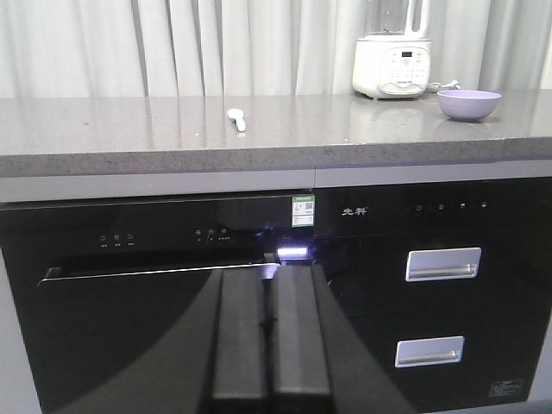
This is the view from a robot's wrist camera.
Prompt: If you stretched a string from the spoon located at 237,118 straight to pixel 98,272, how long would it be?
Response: 42.7 cm.

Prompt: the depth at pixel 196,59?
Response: 132.6 cm.

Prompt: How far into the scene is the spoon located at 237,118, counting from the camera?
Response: 95.1 cm.

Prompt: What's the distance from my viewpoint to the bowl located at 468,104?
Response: 93.3 cm.

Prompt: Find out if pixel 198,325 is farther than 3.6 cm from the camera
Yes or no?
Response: Yes.

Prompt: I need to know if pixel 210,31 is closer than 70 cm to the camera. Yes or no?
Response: No.

